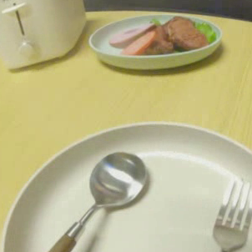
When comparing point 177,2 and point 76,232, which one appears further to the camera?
point 177,2

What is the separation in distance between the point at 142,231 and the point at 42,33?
14.90 inches

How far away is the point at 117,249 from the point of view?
7.15 inches

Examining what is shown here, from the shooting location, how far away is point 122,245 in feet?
0.602

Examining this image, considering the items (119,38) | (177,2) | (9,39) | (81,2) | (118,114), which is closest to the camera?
(118,114)

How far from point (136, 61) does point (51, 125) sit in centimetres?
14.4

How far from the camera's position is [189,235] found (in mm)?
180

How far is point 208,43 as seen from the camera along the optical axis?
404mm

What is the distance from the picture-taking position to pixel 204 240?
0.174 meters

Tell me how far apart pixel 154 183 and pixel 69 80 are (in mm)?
249

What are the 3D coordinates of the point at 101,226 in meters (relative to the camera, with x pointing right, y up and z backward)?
(-0.022, -0.086, -0.198)

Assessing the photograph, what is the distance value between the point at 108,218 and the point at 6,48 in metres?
0.380

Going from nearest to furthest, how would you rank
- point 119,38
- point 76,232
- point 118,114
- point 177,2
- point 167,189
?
point 76,232 → point 167,189 → point 118,114 → point 119,38 → point 177,2

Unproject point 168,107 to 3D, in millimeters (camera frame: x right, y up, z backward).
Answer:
(48, 25, -316)

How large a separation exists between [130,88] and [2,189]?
20.8cm

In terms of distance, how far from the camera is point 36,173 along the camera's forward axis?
208 millimetres

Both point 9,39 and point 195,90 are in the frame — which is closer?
point 195,90

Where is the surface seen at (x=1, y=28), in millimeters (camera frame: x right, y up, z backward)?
(-218, 188, -392)

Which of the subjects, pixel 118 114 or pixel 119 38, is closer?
pixel 118 114

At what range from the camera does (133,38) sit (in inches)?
17.42

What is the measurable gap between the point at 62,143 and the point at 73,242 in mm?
144

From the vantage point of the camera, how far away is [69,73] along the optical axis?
1.368 feet

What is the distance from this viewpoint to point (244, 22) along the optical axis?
0.568m
